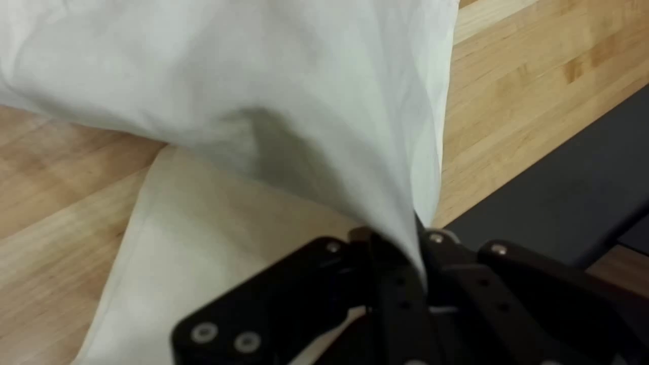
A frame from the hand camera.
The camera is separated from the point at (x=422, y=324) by 8 centimetres.
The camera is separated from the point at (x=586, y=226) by 225 centimetres.
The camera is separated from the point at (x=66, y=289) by 24 centimetres.
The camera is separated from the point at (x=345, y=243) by 12 centimetres.
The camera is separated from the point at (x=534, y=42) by 37 centimetres.
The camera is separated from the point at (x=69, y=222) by 23 centimetres.
